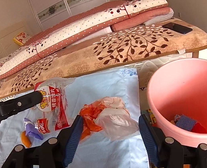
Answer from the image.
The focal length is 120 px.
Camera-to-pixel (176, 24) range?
Roughly 0.485m.
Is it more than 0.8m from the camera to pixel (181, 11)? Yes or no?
Yes.
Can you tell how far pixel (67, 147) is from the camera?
Depth: 0.074m.
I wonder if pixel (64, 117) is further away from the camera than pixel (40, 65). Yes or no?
No.
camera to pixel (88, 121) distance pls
0.120m.
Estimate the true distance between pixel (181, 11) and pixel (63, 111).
Close to 2.311m.
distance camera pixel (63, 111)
Estimated at 0.152m.
